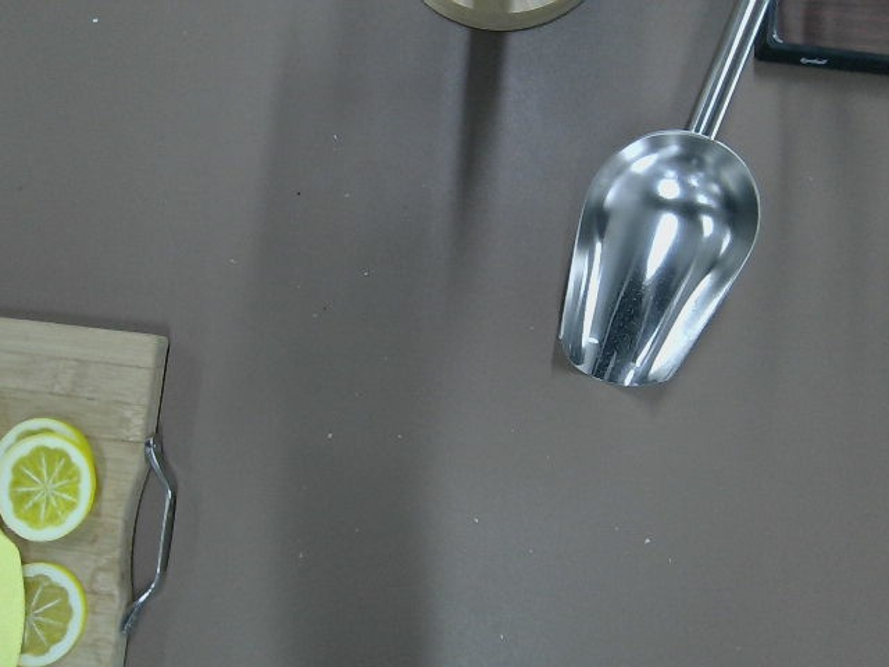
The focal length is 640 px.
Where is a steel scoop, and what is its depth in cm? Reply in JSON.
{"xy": [671, 209], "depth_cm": 36.5}
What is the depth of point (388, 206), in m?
0.407
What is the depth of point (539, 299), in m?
0.399
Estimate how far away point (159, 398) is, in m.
0.396
